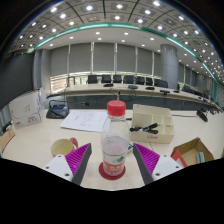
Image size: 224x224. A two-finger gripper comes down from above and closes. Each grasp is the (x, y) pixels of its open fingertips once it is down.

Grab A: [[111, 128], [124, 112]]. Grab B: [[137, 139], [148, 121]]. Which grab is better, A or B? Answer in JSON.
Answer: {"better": "A", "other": "misses"}

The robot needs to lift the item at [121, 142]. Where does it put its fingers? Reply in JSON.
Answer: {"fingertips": [[94, 118], [138, 121]]}

